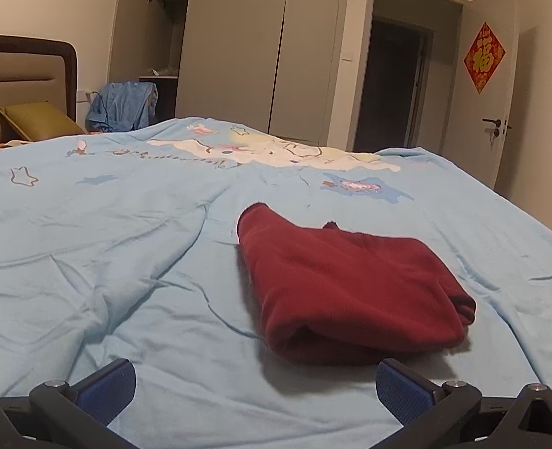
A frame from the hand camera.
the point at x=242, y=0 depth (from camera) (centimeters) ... 262.4
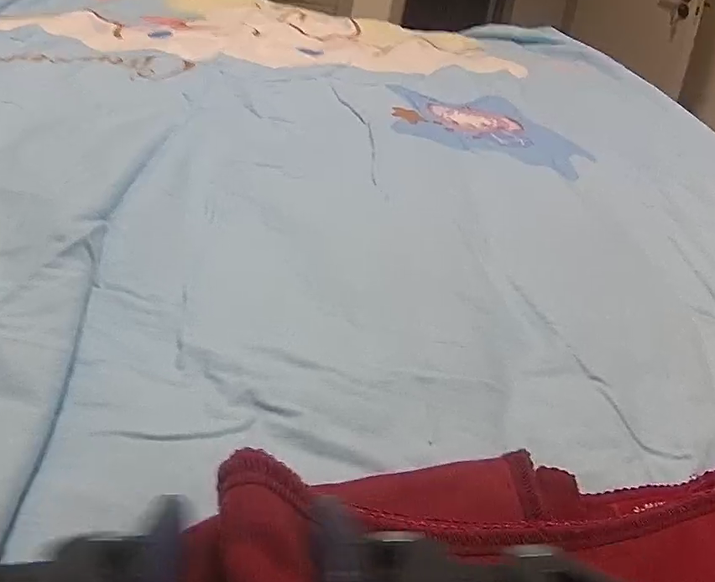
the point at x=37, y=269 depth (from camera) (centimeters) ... 26.2
